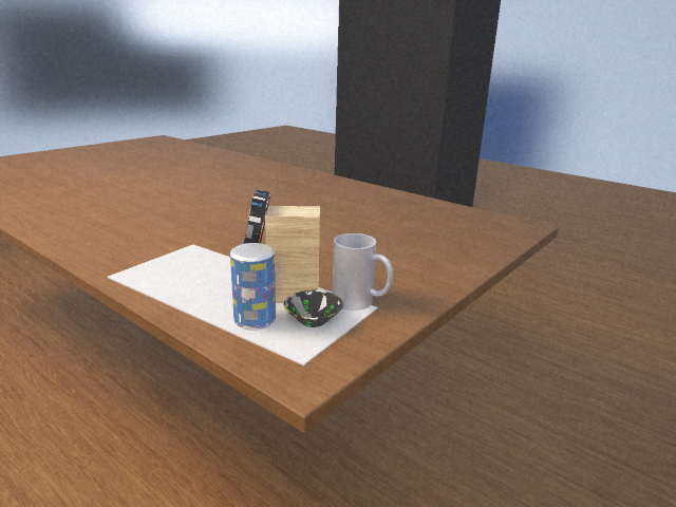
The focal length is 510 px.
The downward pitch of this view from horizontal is 23°.
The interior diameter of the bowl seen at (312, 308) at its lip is 0.087 m.
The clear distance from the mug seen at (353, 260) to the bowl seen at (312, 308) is 0.014 m.
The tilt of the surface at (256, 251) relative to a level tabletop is 1°.
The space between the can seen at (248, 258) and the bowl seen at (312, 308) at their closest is 0.012 m.
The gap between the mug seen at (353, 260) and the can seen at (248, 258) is 0.106 m.
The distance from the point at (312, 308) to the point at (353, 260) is 0.107 m.
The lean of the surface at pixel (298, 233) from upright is 0°.
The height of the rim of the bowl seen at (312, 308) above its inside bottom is 0.028 m.
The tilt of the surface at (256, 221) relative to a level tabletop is 90°.
